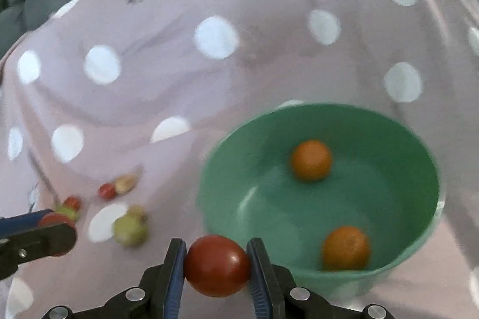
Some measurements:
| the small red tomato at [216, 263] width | 3 cm |
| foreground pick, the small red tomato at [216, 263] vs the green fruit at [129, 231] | The small red tomato |
